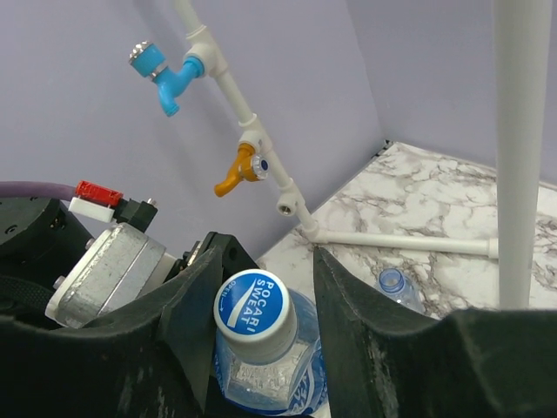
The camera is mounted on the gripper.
**With the camera turning rightward, would whatever is at the centre of the current view leave the shot later or earlier than the red plug?**
Later.

**If someone wants the gripper to back off from the red plug, which way, left or right, should they move it in the camera's view?**
Right.

**If objects in the photo were listed from top to bottom, which of the red plug or the grey metal block at [104, 270] would come earlier?**
The red plug.

